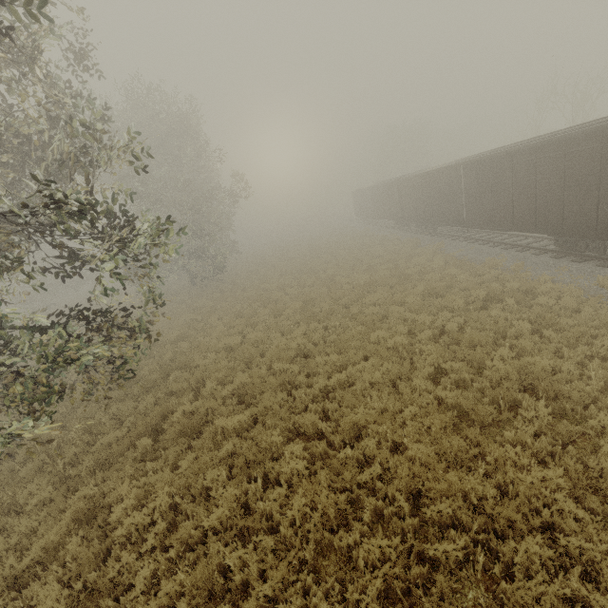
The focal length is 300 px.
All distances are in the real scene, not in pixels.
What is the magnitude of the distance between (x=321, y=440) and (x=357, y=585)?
10.5ft

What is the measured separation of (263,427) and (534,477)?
5.48 meters

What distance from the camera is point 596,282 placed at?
1050cm

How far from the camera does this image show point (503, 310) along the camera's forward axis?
11.0m

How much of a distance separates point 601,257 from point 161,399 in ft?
55.1

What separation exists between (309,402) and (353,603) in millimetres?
4613

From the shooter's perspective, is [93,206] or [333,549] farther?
[93,206]

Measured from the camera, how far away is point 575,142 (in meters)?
10.6

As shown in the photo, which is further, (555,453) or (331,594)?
(555,453)

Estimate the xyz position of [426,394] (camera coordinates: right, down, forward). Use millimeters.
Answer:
(2958, 2199, 7367)

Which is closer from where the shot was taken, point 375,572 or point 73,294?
point 375,572

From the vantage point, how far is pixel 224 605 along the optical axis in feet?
14.7

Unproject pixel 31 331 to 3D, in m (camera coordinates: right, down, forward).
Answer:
(-6.47, 0.64, 7.23)

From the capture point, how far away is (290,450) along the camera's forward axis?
6699 mm

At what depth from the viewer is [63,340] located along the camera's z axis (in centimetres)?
654

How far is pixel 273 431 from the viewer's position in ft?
22.9

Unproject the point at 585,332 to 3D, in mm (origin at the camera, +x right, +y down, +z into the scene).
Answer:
(7782, 774, 8398)

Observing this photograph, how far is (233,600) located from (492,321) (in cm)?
985

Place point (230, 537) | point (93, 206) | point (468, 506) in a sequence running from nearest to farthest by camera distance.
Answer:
1. point (468, 506)
2. point (230, 537)
3. point (93, 206)

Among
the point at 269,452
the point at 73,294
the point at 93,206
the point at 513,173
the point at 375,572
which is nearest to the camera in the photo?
the point at 375,572

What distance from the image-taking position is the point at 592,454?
533 cm

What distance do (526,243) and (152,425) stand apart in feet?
61.6
